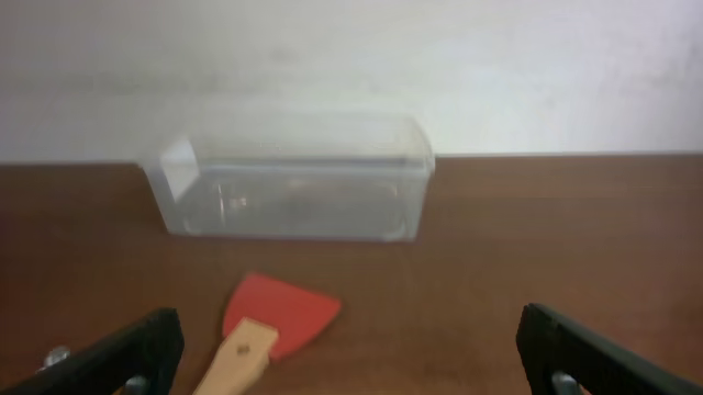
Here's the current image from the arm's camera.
- On which side of the orange wooden-handled scraper located at <279, 314>, right or left as the camera sees it, should a brace go so it doesn't tip when the gripper pushes it sideways?
- left
- After a horizontal flip of this photo, the orange wooden-handled scraper located at <279, 314> would be on which side of the gripper: right or left?
- right
